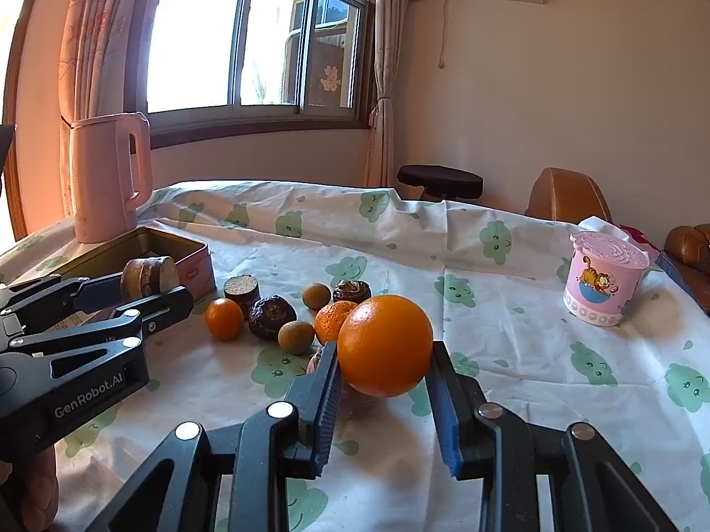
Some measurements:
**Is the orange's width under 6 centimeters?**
Yep.

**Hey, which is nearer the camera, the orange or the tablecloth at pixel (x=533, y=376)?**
I'd say the orange.

